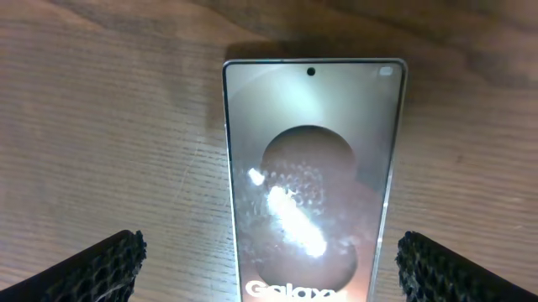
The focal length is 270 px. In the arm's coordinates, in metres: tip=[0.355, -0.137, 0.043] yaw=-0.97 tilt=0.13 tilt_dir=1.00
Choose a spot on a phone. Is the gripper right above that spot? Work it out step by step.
Phone: at (313, 108)
Spot straight below the gripper: (273, 190)
Gap right in the picture ≈ 0.017 m
Gap up in the picture ≈ 0.041 m
Picture right, in the arm's axes = (cos(yaw), sin(yaw)) = (cos(-0.97), sin(-0.97)) = (0.565, -0.825)
Picture up, in the arm's axes = (-sin(yaw), cos(yaw)) = (0.825, 0.565)
Move = gap right × picture right + gap up × picture up = 0.017 × (0.565, -0.825) + 0.041 × (0.825, 0.565) = (0.043, 0.009) m
Target = tip + move = (0.355, -0.137) + (0.043, 0.009) = (0.398, -0.128) m
Distance to move = √(0.043² + 0.009²) = 0.044 m
Lined up (within 0.02 m)? 0.044 ≥ 0.02, so no
